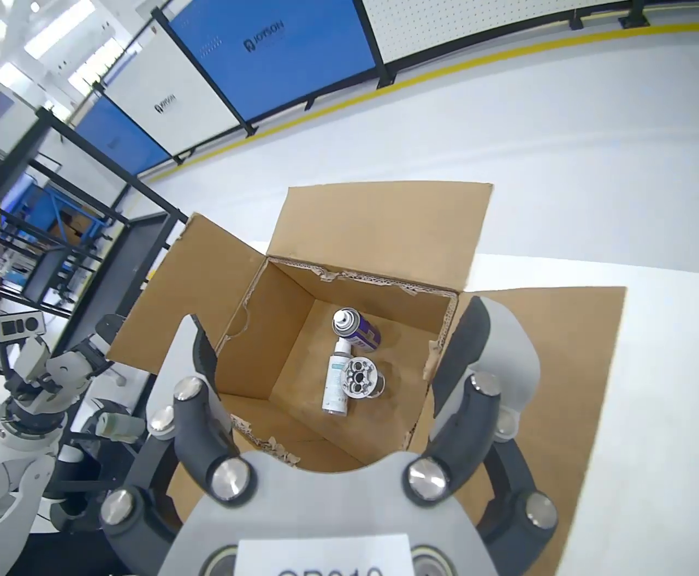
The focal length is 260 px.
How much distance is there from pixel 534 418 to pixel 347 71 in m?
2.506

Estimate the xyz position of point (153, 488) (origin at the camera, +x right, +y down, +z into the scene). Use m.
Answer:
(-0.047, 0.050, 0.063)

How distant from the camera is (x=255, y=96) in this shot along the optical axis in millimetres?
2292

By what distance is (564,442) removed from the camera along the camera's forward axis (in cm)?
16.3

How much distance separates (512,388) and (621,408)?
13.68 inches

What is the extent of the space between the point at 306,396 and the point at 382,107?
200.6cm

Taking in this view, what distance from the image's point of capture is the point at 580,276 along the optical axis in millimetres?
342

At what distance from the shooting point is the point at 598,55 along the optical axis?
1.134m

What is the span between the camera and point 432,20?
5.156 feet

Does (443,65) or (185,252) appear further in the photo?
(443,65)

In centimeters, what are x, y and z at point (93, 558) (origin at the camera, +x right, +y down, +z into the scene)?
(-63.6, 70.0, 59.0)

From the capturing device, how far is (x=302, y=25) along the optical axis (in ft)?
5.677

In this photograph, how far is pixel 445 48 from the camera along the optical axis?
169.2 centimetres

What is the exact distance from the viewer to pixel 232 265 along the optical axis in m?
0.408

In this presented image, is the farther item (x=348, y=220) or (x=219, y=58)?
(x=219, y=58)

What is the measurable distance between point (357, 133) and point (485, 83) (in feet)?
2.672

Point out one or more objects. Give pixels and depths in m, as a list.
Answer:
- can (355, 327): 0.359 m

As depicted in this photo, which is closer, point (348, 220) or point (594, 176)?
point (348, 220)
